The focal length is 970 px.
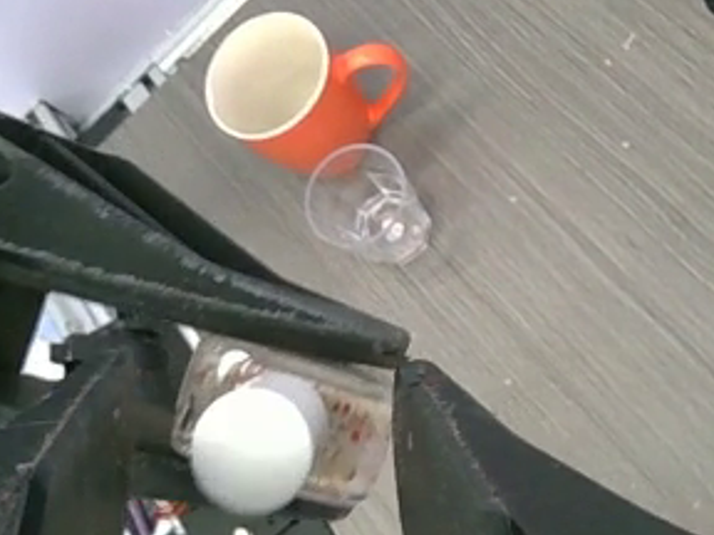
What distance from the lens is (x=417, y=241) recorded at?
0.615 metres

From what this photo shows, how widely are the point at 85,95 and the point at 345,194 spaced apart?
0.997 ft

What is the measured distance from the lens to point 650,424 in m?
0.542

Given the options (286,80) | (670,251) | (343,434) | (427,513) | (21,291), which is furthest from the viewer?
(286,80)

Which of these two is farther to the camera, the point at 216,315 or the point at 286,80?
the point at 286,80

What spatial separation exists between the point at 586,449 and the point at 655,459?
37 millimetres

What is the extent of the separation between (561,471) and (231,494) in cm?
5.7

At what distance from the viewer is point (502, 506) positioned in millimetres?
88

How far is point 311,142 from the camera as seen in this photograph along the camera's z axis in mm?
583

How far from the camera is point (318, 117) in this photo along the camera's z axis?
0.569 metres

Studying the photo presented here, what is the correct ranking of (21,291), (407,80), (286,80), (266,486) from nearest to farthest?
1. (266,486)
2. (21,291)
3. (286,80)
4. (407,80)

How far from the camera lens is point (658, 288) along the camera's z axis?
55.9 centimetres

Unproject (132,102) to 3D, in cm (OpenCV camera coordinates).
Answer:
(-18.0, -13.2, 76.6)

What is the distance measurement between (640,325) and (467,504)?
0.488 metres

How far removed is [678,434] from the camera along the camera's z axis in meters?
0.535

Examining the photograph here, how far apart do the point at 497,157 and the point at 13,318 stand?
45.7cm

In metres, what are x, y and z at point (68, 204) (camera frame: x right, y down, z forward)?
(-0.045, -0.010, 0.148)

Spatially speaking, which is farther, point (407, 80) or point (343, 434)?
point (407, 80)

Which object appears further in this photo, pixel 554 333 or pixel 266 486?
pixel 554 333

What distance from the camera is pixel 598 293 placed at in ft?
1.871

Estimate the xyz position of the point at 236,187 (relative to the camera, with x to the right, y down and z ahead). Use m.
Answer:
(-0.086, -0.057, 0.686)

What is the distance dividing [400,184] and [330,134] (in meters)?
0.053

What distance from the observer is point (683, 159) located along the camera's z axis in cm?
57.3
